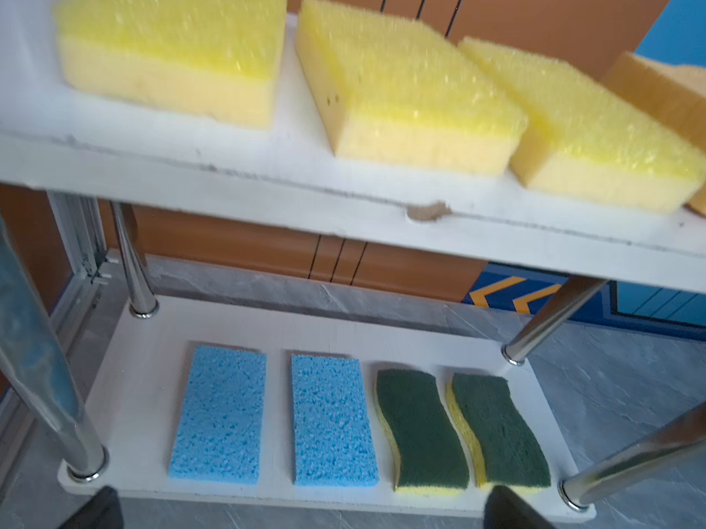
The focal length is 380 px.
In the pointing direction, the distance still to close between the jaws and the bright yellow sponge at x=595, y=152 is 8.2 cm.
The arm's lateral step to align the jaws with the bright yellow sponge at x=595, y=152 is 10.8 cm right.
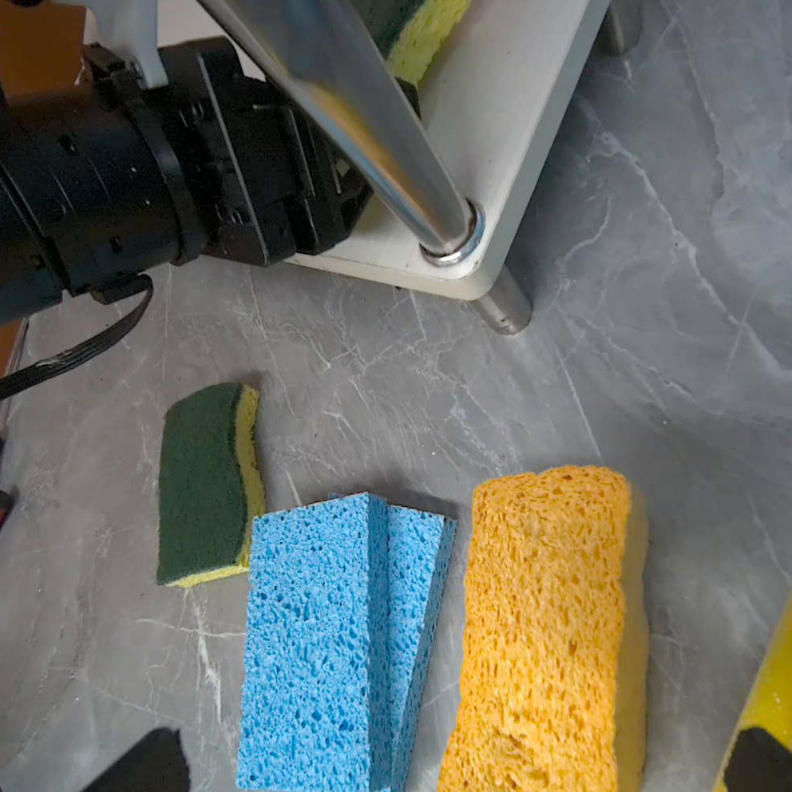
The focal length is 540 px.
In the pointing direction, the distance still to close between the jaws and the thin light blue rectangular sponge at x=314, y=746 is 9.5 cm.
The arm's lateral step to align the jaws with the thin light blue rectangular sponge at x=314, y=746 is 6.4 cm left.
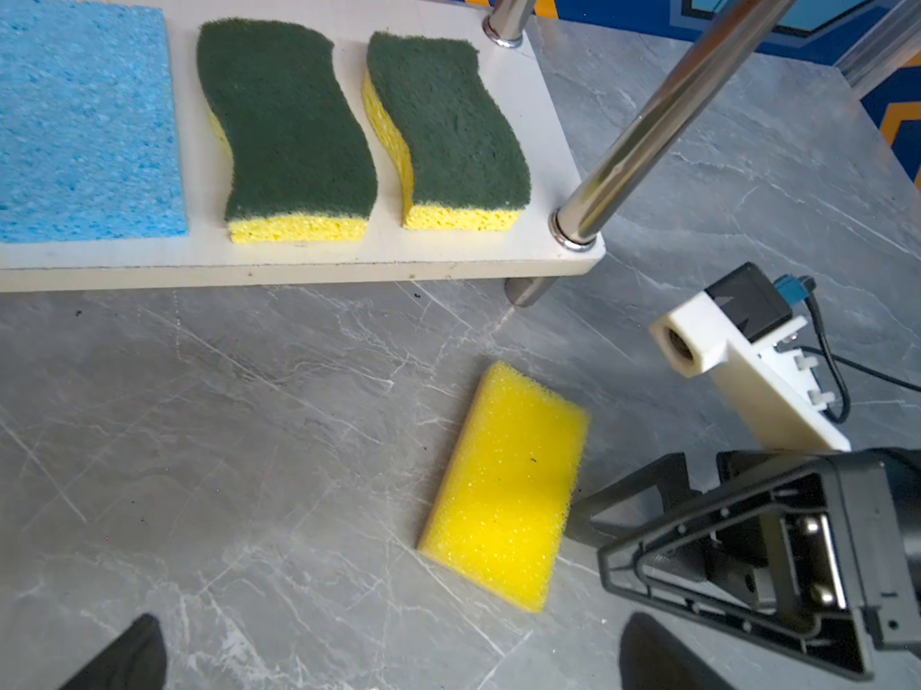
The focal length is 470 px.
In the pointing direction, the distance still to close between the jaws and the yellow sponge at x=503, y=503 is 13.8 cm.
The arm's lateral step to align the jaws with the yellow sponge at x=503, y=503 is 6.1 cm right.
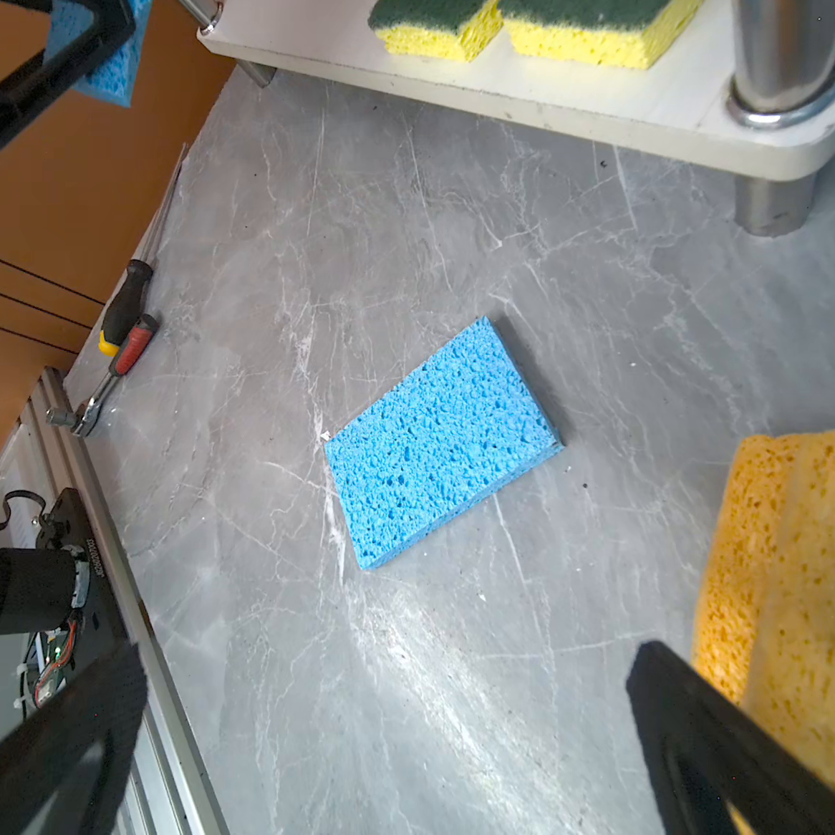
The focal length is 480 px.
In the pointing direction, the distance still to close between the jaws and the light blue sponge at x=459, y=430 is 14.7 cm.
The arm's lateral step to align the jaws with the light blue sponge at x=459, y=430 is 3.6 cm right.
